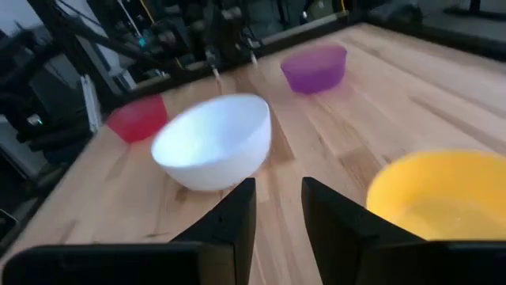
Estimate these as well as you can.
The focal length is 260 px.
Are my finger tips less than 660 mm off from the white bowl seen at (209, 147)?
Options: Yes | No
Yes
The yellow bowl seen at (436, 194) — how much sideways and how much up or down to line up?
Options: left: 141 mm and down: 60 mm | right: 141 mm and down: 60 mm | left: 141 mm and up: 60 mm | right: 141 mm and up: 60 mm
right: 141 mm and down: 60 mm
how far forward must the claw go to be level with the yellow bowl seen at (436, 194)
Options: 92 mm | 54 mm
92 mm
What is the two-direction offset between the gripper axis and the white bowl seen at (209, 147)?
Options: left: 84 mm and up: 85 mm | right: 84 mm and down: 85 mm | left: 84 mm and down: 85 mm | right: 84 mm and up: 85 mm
left: 84 mm and down: 85 mm
